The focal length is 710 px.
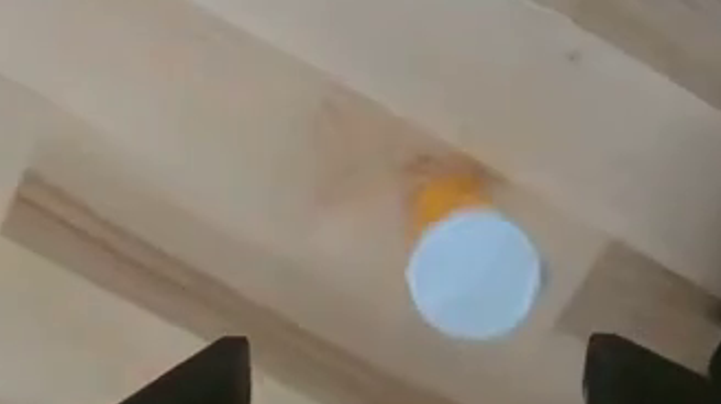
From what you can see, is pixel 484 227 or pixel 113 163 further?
pixel 113 163

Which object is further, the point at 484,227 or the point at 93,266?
the point at 93,266

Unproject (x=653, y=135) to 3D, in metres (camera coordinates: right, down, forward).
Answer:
(0.082, -0.019, 0.204)

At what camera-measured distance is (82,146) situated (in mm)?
203

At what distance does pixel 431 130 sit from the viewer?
0.667ft

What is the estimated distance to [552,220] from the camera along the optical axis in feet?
0.681

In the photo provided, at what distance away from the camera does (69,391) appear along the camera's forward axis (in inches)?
8.47

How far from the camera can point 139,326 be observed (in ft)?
0.695

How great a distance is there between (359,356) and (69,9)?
130mm

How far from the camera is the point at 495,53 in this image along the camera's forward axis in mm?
200

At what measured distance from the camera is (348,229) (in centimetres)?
20.8

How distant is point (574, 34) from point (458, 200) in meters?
0.056

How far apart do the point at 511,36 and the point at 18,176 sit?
0.480 feet

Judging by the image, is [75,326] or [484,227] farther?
[75,326]

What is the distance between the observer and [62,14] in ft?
0.647

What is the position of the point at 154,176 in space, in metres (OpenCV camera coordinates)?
(-0.060, -0.007, 0.205)

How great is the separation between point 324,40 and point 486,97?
48 mm

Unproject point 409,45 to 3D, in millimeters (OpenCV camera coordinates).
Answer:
(13, -43, 199)

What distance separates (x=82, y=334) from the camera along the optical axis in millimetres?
212

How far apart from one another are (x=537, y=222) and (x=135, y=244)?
4.64 inches

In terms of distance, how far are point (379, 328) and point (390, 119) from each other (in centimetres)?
6.2
